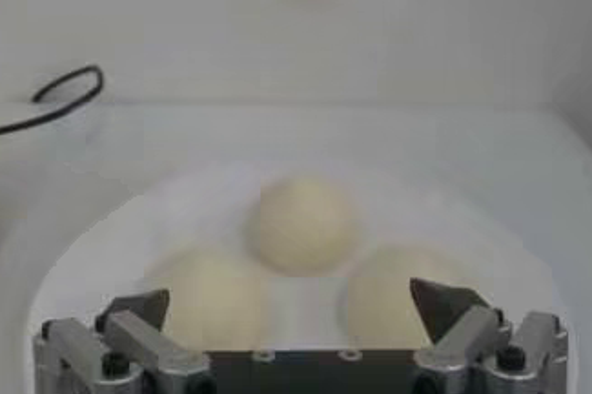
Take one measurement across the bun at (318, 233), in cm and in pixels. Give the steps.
Actual size ≈ 8.3 cm
Opposite edges: (255, 202), (353, 251)
Size in pixels = √((353 − 255)² + (251 − 202)²) = 110 px
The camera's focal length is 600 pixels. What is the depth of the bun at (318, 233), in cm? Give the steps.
Distance from the camera = focal length × actual size ÷ size in pixels = 600 × 8.3 ÷ 110 = 45.3 cm
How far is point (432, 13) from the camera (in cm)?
62.3
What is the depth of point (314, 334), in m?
0.373
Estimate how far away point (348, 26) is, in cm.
63.3
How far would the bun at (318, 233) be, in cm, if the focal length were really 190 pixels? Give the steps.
Distance from the camera = focal length × actual size ÷ size in pixels = 190 × 8.3 ÷ 110 = 14.3 cm
